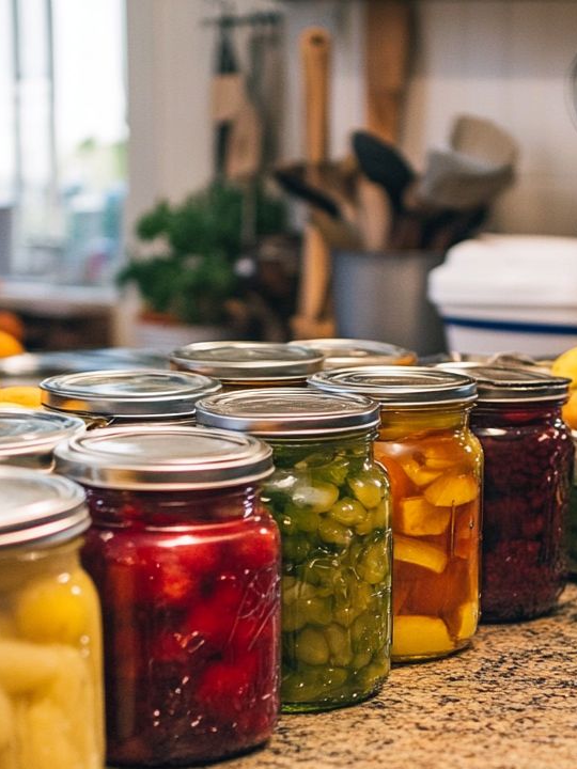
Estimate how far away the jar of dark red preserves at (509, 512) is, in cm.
109.9
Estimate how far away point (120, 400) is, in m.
0.966
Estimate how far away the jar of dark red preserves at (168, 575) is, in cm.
78.9
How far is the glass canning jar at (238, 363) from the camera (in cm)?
109.1
